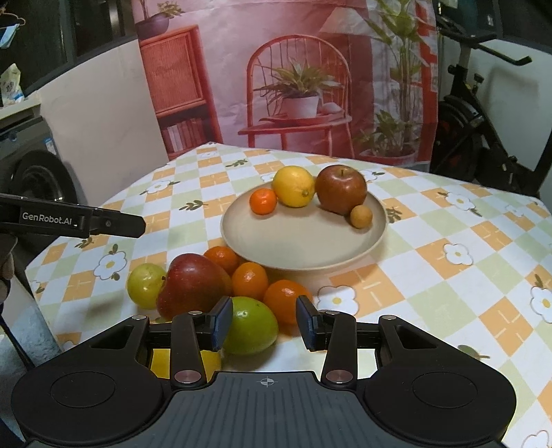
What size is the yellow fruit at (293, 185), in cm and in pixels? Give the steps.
Physical size ≈ 5.5 cm
Endpoints: (293, 165), (293, 207)
Size in the image = 207 − 165 = 42 px
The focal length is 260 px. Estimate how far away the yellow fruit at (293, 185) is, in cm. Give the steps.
Distance from the camera = focal length × physical size ÷ size in the image = 260 × 5.5 ÷ 42 = 34.0 cm
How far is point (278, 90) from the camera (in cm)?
81.5
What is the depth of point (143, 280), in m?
0.225
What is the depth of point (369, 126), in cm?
95.5
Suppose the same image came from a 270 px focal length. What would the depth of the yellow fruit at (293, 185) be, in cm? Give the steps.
Distance from the camera = focal length × physical size ÷ size in the image = 270 × 5.5 ÷ 42 = 35.4 cm
